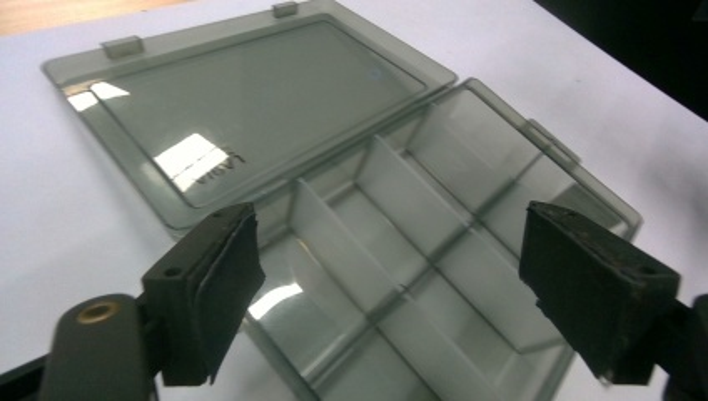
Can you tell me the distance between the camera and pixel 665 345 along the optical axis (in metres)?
0.062

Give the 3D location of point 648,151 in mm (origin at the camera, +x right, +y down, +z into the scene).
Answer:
(264, -44, 321)

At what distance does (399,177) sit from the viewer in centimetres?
18.2

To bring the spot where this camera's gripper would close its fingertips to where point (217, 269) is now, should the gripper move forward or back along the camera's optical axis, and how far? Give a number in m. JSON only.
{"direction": "back", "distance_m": 0.041}

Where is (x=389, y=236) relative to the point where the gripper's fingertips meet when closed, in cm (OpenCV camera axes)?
(1.0, 1.2, 8.5)

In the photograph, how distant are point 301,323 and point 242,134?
0.358 ft

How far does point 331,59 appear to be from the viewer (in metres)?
0.263

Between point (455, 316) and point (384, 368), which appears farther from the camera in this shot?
point (455, 316)

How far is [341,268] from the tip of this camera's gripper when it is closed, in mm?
60

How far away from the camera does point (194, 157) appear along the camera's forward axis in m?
0.190

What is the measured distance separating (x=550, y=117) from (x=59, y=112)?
0.341 m

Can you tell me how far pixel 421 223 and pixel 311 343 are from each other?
0.079 m

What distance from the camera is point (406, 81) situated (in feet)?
0.909

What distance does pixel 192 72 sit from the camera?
21.9 centimetres

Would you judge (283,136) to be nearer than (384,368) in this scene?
No

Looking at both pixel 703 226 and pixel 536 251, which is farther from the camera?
pixel 703 226

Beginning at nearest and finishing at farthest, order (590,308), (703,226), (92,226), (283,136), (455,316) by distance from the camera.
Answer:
(590,308) → (92,226) → (455,316) → (283,136) → (703,226)

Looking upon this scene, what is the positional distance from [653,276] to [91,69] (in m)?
0.255

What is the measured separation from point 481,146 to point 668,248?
15.5 centimetres

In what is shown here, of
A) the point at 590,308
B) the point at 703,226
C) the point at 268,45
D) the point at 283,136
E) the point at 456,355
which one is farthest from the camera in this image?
the point at 703,226

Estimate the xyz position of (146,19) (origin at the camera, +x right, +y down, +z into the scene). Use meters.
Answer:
(-0.136, -0.118, 0.234)

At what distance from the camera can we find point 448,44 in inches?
12.76

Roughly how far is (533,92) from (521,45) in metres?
0.073

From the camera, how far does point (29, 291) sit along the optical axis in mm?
140

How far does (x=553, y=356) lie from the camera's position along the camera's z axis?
0.153 meters

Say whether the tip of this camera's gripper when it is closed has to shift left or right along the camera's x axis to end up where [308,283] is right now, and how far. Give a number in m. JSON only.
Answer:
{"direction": "left", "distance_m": 0.032}

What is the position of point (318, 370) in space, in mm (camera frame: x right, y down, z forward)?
(-15, 72, 153)
